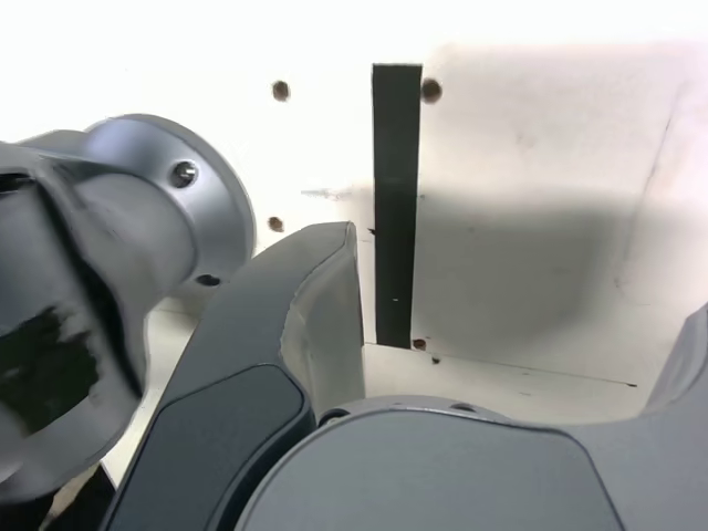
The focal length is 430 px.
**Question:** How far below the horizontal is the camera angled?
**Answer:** 54°

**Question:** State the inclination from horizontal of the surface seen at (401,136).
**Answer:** 1°

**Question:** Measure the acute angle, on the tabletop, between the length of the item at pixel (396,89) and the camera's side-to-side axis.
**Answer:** 88°

